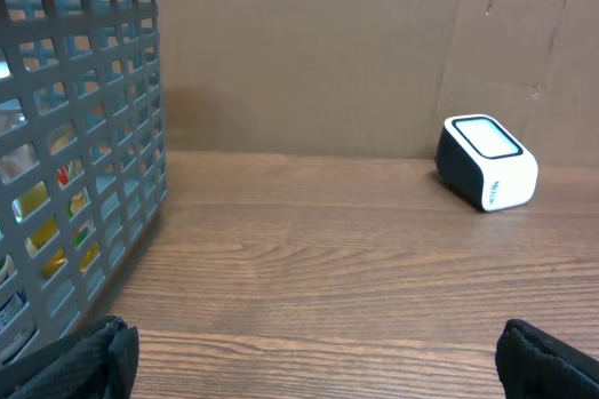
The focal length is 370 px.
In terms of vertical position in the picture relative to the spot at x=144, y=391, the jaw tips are further up.
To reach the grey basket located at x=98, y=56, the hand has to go left.
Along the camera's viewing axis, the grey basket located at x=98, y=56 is 0.247 m out.
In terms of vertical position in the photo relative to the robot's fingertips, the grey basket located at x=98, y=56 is further up.
